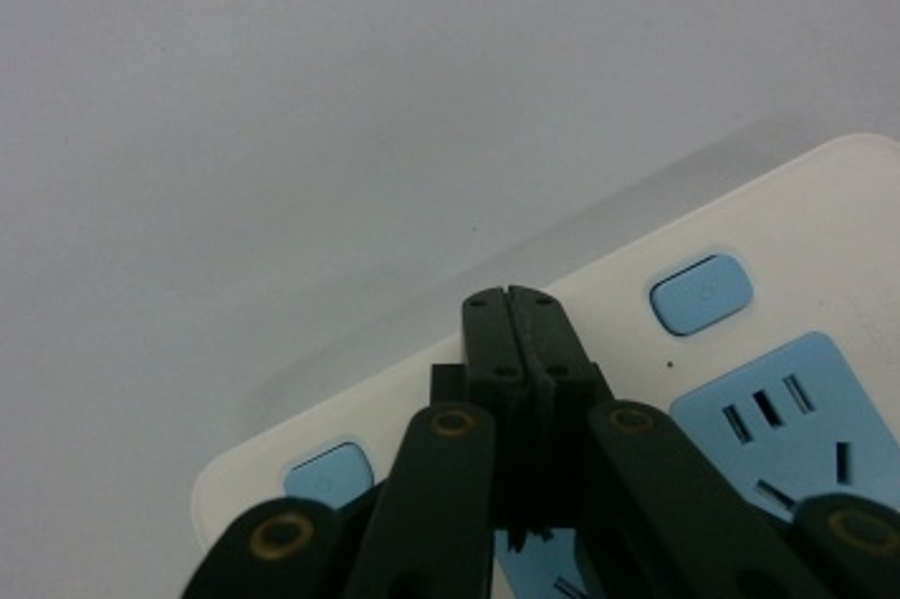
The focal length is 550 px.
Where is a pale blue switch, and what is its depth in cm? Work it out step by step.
Position in the image: (701, 294)
Endpoints: (658, 317), (744, 274)
Size in pixels = √((744 − 658)² + (317 − 274)²) = 96 px
True size ≈ 1.9 cm
Depth = focal length × true size / size in pixels = 550 × 1.9 / 96 = 10.9 cm
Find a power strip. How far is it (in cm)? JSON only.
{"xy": [850, 264], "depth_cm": 10.7}
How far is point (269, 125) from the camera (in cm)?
15.8
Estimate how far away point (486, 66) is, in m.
0.153
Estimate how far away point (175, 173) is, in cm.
16.0
